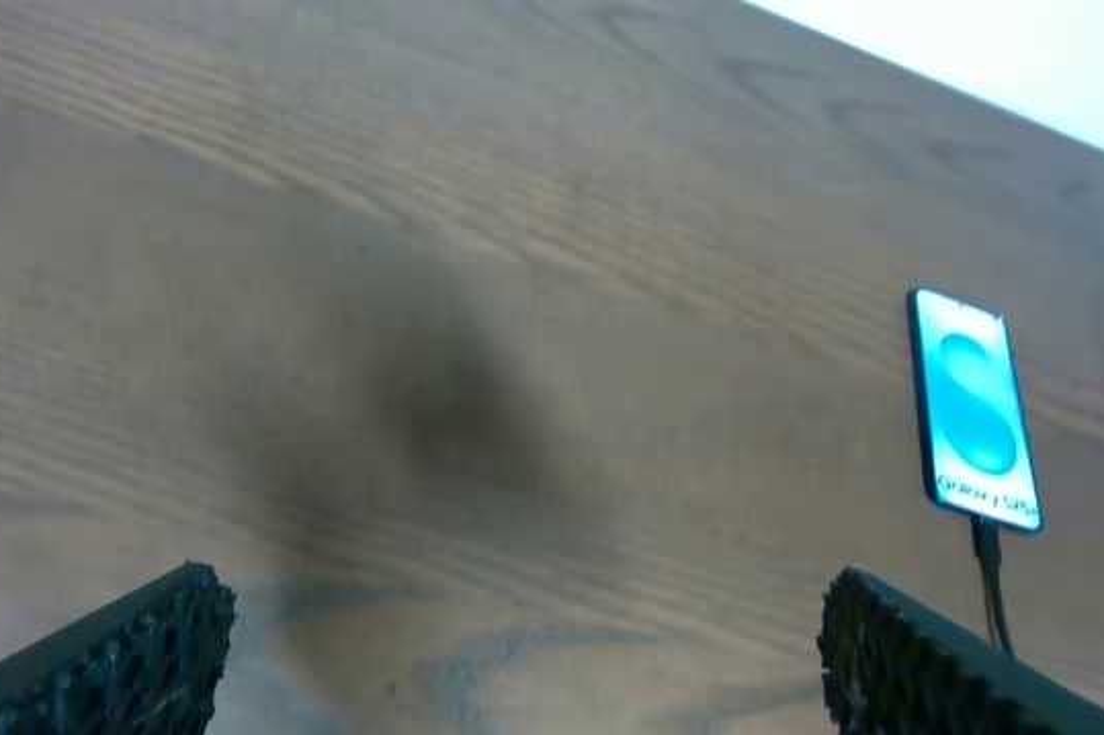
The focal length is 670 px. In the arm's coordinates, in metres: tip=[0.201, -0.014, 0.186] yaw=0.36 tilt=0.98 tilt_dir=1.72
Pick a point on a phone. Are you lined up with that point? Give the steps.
Phone: pixel (980, 473)
Spot straight below the gripper: (377, 682)
Offset right in the picture ≈ 0.340 m
Offset up in the picture ≈ 0.120 m
Picture right, in the arm's axes = (cos(yaw), sin(yaw)) = (cos(0.36), sin(0.36)) = (0.936, 0.352)
Picture up, in the arm's axes = (-sin(yaw), cos(yaw)) = (-0.352, 0.936)
Move = offset right × picture right + offset up × picture up = 0.340 × (0.936, 0.352) + 0.120 × (-0.352, 0.936) = (0.276, 0.232) m
New position = tip + move = (0.201, -0.014) + (0.276, 0.232) = (0.477, 0.218) m
Distance to move = √(0.276² + 0.232²) = 0.361 m
Lined up (within 0.02 m)? 0.361 ≥ 0.02, so no
